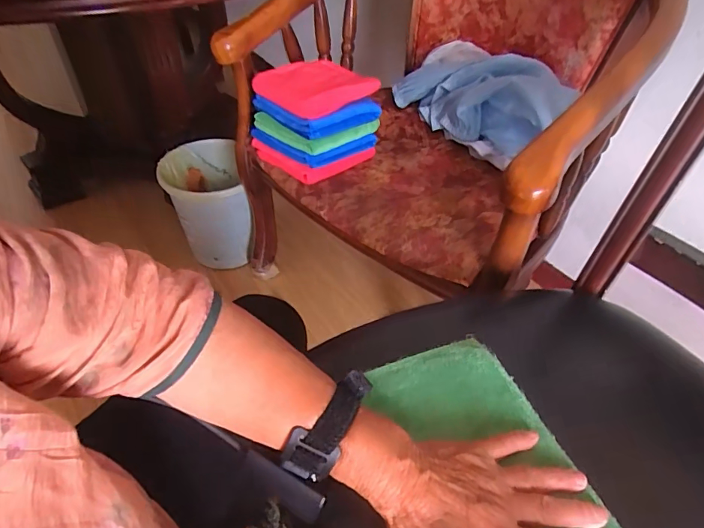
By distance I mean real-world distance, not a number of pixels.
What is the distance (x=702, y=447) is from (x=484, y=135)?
584 millimetres

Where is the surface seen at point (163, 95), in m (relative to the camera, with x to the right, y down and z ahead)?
(-0.599, -0.535, 1.418)

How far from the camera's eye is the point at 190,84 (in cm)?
138.3

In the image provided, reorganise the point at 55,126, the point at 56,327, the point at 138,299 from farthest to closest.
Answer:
the point at 55,126 > the point at 138,299 > the point at 56,327

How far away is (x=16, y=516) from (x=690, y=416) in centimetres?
65.4

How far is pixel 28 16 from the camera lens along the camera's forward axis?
74.1 cm

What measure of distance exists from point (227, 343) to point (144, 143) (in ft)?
4.977

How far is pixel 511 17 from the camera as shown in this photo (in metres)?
0.879

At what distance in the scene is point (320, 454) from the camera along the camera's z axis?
30.2cm

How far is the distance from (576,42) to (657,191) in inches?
18.20

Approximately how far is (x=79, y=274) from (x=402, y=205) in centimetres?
56.6

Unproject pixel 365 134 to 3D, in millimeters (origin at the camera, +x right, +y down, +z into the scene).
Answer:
(25, -241, 836)

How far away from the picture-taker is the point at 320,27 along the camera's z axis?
3.206ft

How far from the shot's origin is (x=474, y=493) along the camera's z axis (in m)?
0.319

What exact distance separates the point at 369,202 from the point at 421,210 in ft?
0.294

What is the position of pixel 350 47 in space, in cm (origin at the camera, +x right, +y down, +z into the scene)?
(-0.4, -49.6, 103.0)

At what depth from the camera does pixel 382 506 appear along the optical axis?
0.307 meters

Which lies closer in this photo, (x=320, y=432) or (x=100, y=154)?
(x=320, y=432)

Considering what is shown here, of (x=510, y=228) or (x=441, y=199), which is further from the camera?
(x=441, y=199)

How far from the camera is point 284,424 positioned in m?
0.307

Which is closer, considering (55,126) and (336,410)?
(336,410)

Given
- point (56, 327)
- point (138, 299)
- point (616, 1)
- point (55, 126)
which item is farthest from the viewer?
point (55, 126)

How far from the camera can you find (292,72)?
81.2 centimetres
